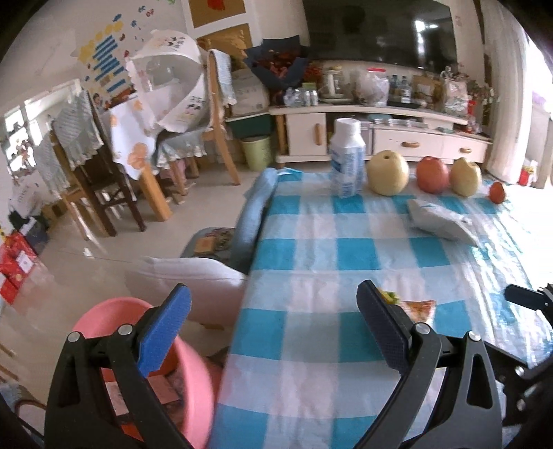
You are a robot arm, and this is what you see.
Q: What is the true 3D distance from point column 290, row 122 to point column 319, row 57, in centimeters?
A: 55.8
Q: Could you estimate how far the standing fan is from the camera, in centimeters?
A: standing fan not found
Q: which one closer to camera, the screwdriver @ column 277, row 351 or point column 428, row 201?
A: no screwdriver visible
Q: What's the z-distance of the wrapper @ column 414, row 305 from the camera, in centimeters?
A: 17.2
